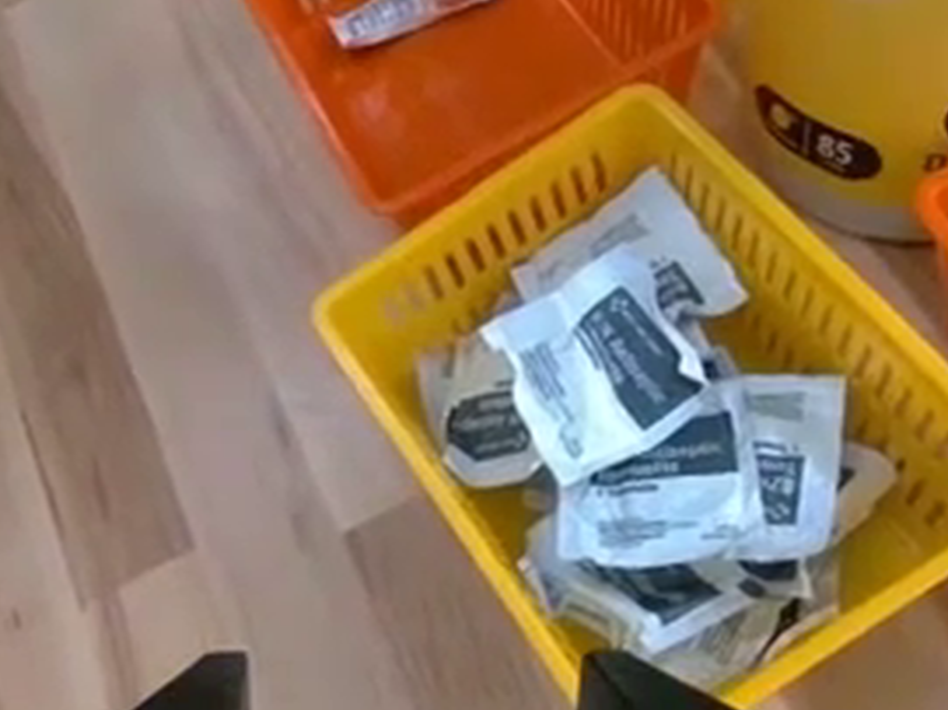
Measured from the camera, the yellow basket at (816, 327) is 0.291 metres away.
The small white sachet at (606, 365) measures 0.046 metres across.
The real-world distance between the orange basket at (446, 99) and the yellow basket at (816, 327) is approximately 0.165 metres.
